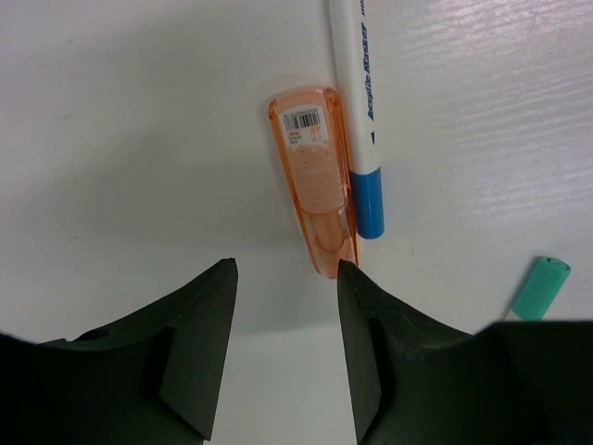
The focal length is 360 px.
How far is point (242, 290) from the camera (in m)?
0.190
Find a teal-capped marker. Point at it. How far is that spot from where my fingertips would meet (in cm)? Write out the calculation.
Where the fingertips would meet: pixel (283, 268), depth ≈ 14.9 cm
Teal-capped marker: pixel (548, 275), depth ≈ 15.8 cm
Ahead = object depth - fingertip depth = 15.8 - 14.9 = 0.9 cm
Right of the fingertips ≈ 11.6 cm
Down from the fingertips ≈ 0.5 cm
Straight-line distance = √(ahead² + right² + down²) = √(0.9² + 11.6² + 0.5²) = 11.6 cm
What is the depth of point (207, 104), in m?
0.149
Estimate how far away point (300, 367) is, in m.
0.210
